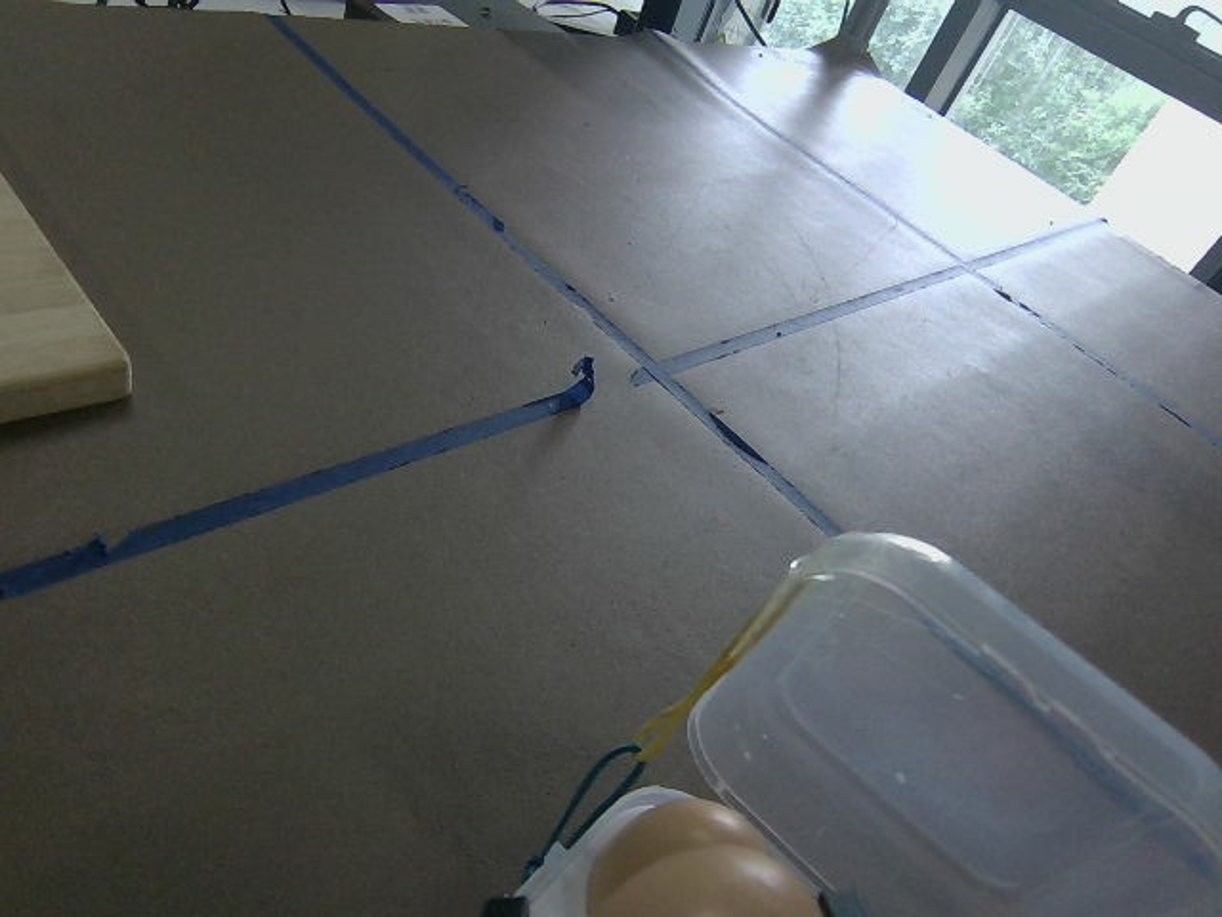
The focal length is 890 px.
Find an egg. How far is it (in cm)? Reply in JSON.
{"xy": [669, 830], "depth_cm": 19.1}
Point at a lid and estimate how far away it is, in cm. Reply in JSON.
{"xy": [940, 763], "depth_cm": 26.2}
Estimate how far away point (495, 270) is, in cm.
47.2
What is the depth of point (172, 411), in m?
0.322
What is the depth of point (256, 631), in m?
0.270
